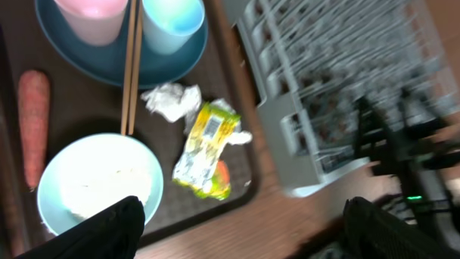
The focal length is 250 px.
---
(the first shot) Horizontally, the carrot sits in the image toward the left.
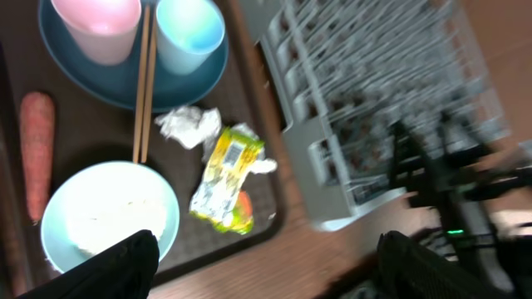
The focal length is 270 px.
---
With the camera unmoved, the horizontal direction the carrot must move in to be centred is right.
